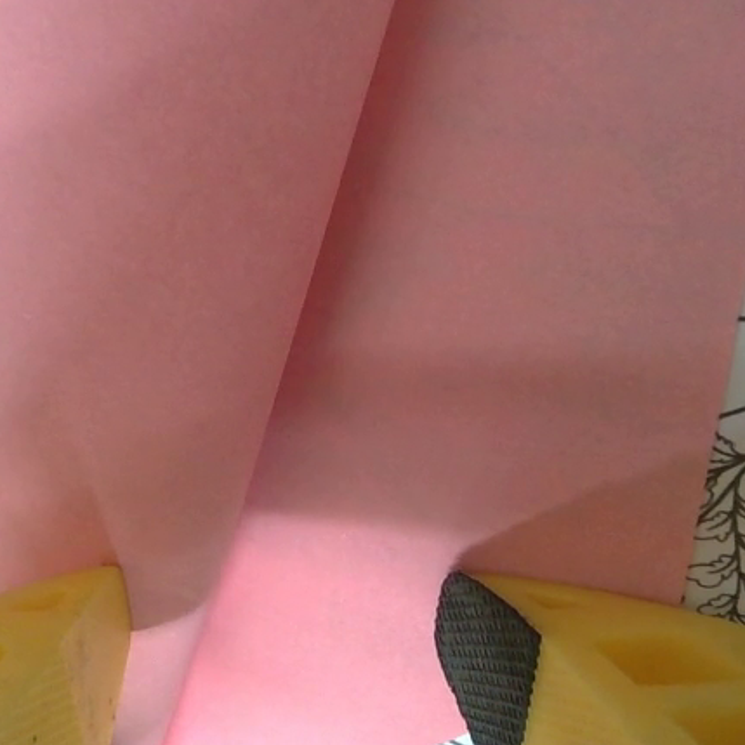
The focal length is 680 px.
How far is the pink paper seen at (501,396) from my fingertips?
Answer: 1.5in.
